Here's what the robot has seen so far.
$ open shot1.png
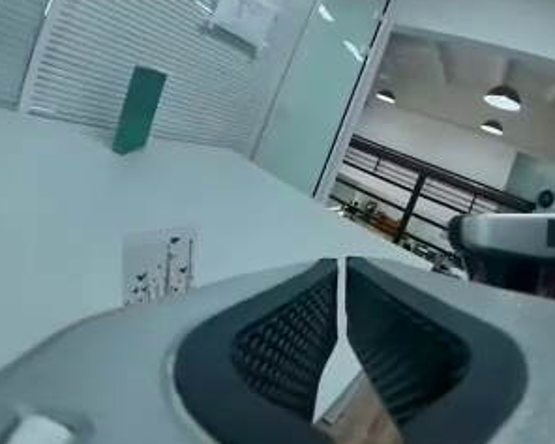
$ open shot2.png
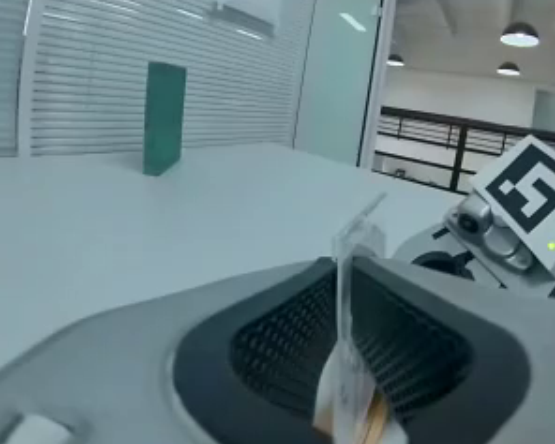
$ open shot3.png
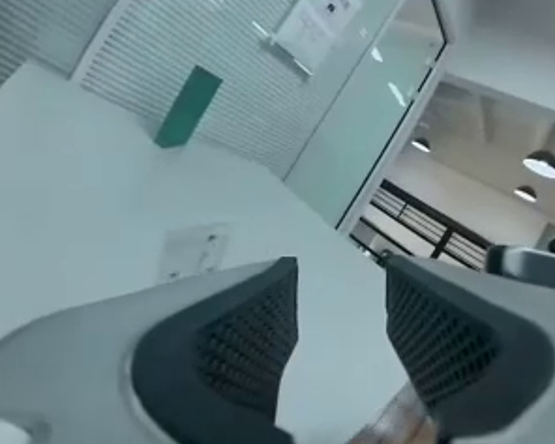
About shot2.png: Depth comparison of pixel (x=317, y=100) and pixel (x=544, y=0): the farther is pixel (x=544, y=0).
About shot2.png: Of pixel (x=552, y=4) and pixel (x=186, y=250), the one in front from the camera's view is pixel (x=186, y=250).
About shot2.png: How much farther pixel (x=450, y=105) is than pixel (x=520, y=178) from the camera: 160.3 inches.
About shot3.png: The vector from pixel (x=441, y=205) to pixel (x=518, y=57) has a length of 153.9 inches.
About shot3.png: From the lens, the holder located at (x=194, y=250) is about 11.6 inches away.
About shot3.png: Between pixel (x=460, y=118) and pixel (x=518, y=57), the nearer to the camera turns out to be pixel (x=518, y=57).
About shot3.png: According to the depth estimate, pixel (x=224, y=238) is 12.4 inches from the camera.
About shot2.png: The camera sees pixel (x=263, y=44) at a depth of 40.4 inches.
